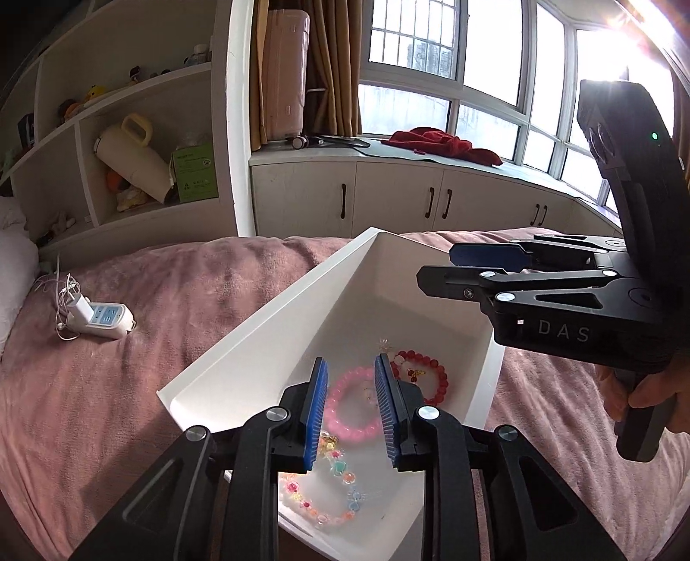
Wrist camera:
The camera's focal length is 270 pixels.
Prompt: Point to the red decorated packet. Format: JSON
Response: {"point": null}

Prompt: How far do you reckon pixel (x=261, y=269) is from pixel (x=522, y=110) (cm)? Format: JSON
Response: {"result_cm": 215.4}

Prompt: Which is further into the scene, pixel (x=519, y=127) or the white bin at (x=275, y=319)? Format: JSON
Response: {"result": "pixel (x=519, y=127)"}

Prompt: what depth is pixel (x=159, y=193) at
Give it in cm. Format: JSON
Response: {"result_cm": 43.6}

